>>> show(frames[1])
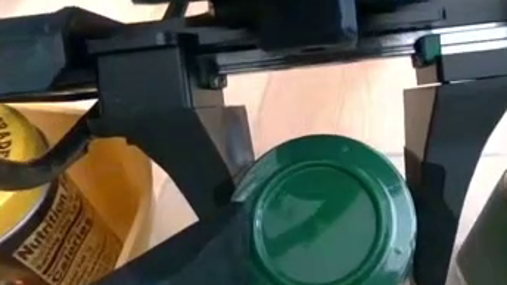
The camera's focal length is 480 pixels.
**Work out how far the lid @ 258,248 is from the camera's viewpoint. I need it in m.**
~0.118 meters.

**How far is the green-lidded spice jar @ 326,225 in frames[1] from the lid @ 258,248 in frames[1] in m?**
~0.018 meters.

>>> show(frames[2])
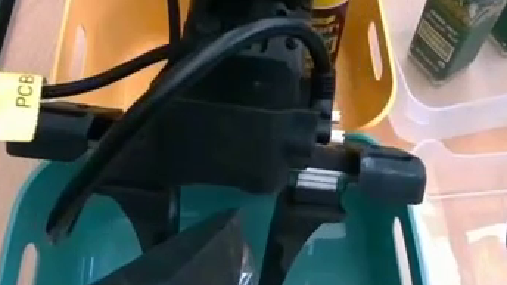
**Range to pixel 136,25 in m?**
~0.394 meters.

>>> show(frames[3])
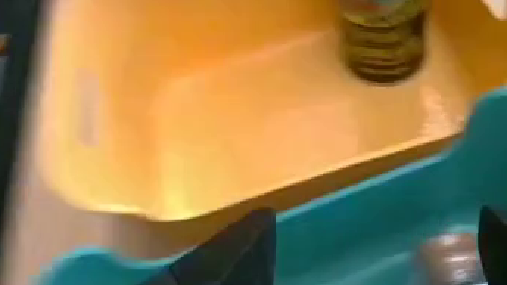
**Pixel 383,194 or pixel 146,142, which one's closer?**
Pixel 383,194.

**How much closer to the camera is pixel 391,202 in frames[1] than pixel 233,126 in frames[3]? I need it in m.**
0.174 meters.

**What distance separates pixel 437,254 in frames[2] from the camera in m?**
~0.321 meters.

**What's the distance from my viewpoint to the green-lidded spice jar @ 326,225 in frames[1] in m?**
~0.118 meters.

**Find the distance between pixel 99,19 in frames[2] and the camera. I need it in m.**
~0.363 meters.

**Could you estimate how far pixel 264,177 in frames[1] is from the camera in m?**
~0.126 meters.

